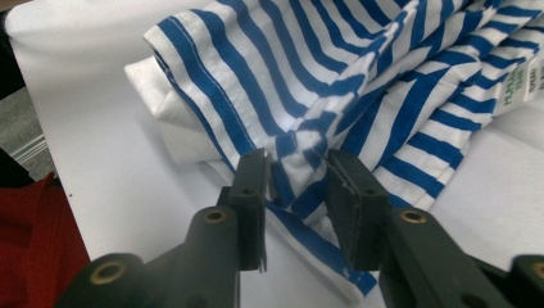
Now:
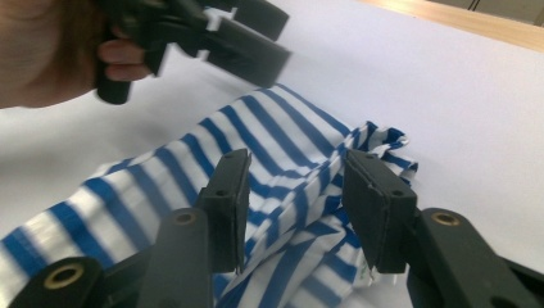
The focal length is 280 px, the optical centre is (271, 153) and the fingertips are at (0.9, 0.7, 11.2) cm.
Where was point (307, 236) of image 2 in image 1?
[438, 65]
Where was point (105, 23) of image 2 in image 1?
out of view
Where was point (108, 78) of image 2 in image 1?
out of view
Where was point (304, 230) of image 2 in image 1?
[432, 60]
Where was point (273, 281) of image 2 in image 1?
[405, 106]
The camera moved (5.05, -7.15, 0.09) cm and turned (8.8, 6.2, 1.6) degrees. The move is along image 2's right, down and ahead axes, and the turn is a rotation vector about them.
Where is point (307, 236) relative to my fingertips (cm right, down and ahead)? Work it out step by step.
Same point in image 1: (438, 65)
Lens distortion: small
Without the rotation = (438, 65) rotated by (-8.8, -6.2, -1.6) degrees = (393, 110)
Parallax in y = 110 − 236 = -126 px
Pixels from centre = 110 − 153 = -43 px
Depth = (focal length × move down − pixels from centre × move ahead) / parallax = (280 × (-7.15) − (-43) × 0.09) / (-126) = (-2002 − (-3.87)) / (-126) = -1998.13 / (-126) = 15.9 cm
Right of the camera = (x − centre x) × depth / focal length = (307 − 271) × 15.9 / 280 = 2.0 cm
Down from the camera = (y − centre y) × depth / focal length = (236 − 153) × 15.9 / 280 = 4.7 cm
Offset = (right, down, depth) − fingertips = (2.0, 4.7, 15.9) − (0.9, 0.7, 11.2) = (1.1, 4.0, 4.7) cm
Would closing now pinch that exact spot? no
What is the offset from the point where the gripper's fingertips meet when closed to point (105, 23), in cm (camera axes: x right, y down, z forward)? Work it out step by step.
Same point in image 1: out of view, so can't triangulate
Estimated depth ≈ 18.5 cm
Right of the camera ≈ -11.1 cm
Down from the camera ≈ -8.7 cm
Offset = (right, down, depth) − fingertips = (-11.1, -8.7, 18.5) − (0.9, 0.7, 11.2) = (-12.0, -9.4, 7.3) cm
Would closing now pinch that exact spot? no
